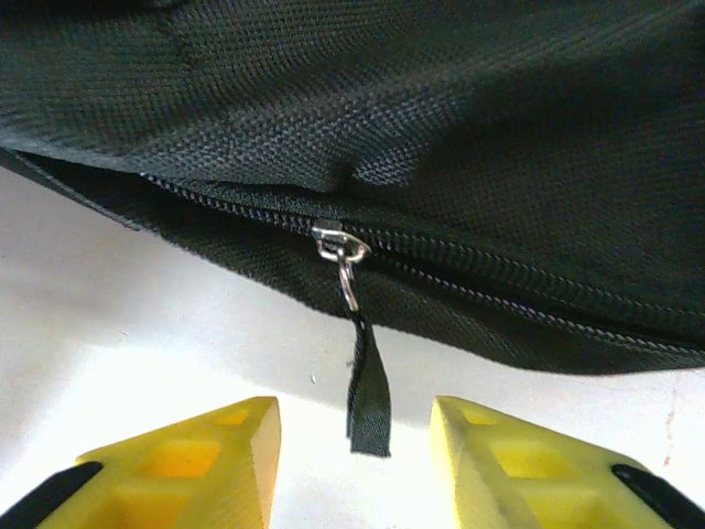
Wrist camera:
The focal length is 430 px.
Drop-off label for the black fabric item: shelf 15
Q: What's the camera's distance to the slider seen at (335, 244)? Reply in plain English.
A: In this image, the depth of the slider seen at (335, 244) is roughly 4.2 inches.
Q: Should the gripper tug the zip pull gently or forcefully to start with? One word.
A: Gently
Q: How far is it from the slider seen at (335, 244) over to point (55, 341)? Reply in plain English.
A: Straight-line distance, the slider seen at (335, 244) to point (55, 341): 5.7 inches.
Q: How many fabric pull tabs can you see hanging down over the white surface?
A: There is one fabric pull tab.
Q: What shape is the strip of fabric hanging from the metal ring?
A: It's a long, narrow strip with a squared-off end.
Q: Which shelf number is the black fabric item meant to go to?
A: It should go to shelf 15.
